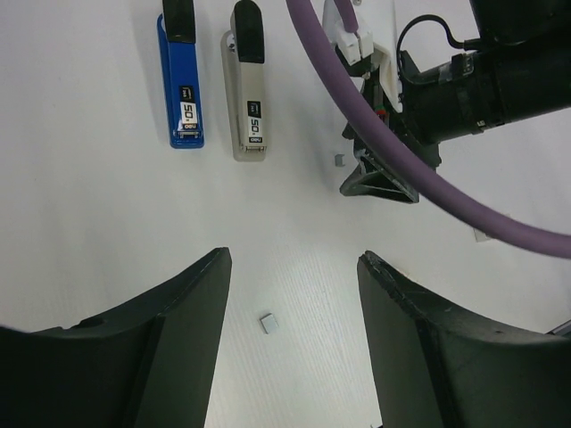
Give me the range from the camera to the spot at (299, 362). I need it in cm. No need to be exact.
33 centimeters
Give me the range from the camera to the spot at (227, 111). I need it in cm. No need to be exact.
37 centimeters
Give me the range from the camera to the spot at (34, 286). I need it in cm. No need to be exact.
28 centimeters
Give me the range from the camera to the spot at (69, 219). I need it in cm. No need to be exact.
29 centimeters
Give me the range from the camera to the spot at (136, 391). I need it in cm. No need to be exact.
6 centimeters
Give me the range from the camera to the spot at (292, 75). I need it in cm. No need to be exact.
40 centimeters
